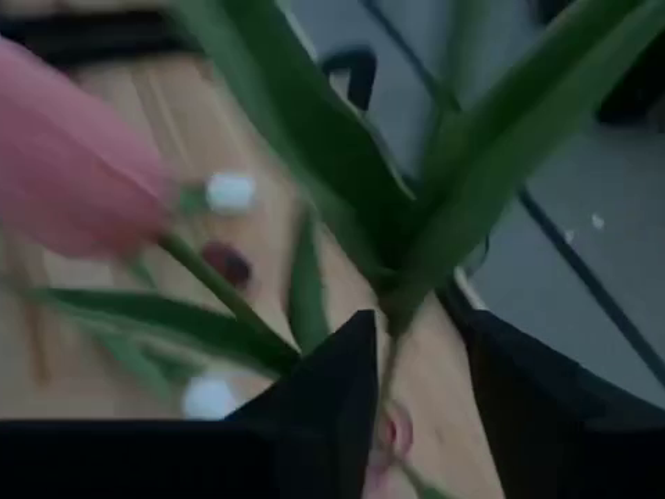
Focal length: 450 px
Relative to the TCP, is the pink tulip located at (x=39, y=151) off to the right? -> nope
